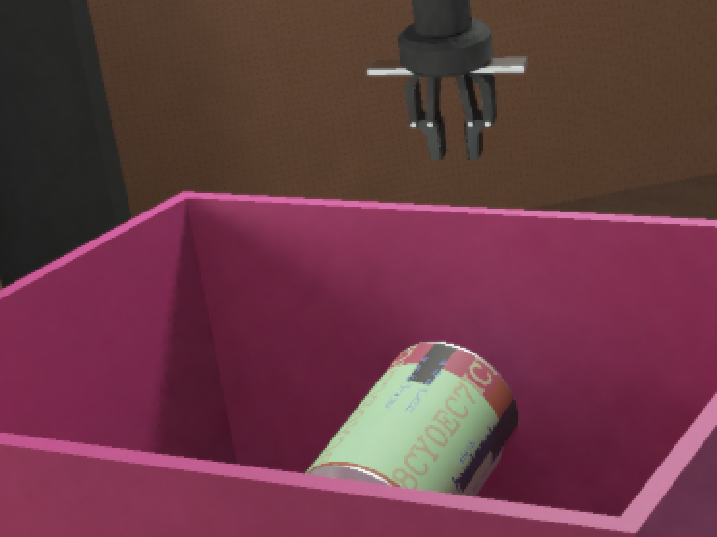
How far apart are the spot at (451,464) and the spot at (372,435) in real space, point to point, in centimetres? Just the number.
4.1
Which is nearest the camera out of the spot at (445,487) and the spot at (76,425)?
spot at (445,487)
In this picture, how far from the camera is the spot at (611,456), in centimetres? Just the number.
87.4
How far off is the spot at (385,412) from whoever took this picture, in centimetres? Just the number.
79.0
